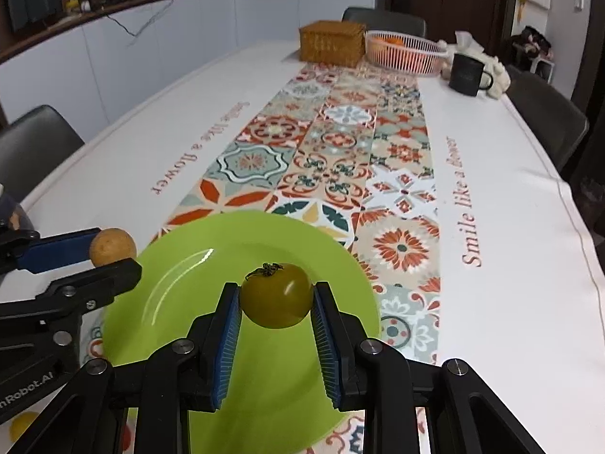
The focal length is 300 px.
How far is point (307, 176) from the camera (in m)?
0.358
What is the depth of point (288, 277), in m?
0.109
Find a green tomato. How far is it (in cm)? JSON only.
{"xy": [275, 295], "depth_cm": 10.6}
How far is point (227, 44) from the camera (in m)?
1.614
